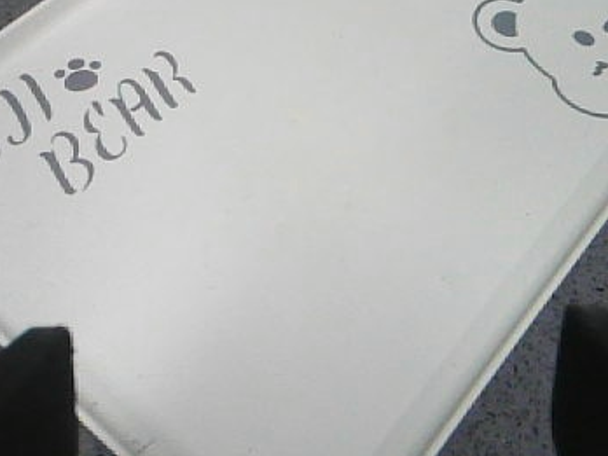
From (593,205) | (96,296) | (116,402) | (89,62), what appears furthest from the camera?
(89,62)

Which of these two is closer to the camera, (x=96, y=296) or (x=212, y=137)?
(x=96, y=296)

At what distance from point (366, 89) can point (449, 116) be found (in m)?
0.041

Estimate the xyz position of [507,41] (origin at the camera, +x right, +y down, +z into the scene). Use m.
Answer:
(0.100, -0.092, 0.419)

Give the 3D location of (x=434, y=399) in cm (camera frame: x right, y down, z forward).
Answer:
(4.9, 6.4, 33.4)

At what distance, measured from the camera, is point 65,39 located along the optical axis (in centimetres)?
41.0

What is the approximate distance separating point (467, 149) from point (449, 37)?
6.6 centimetres

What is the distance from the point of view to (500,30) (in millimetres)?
422

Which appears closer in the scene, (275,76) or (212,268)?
(212,268)

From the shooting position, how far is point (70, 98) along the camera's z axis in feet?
1.294

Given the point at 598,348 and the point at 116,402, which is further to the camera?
the point at 116,402

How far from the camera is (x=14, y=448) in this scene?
9.9cm

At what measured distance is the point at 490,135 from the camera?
1.287 ft

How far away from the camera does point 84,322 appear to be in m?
0.344

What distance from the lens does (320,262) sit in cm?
36.0

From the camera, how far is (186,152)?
0.383 metres

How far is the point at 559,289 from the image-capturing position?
0.360 meters

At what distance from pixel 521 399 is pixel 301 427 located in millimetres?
85

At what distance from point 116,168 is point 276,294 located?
92mm

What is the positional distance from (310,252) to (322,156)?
0.159 feet

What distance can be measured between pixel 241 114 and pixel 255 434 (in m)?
0.145

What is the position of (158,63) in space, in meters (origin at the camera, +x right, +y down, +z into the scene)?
(-0.069, -0.078, 0.406)

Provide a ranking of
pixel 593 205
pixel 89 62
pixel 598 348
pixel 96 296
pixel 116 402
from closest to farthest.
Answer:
pixel 598 348 < pixel 116 402 < pixel 96 296 < pixel 593 205 < pixel 89 62
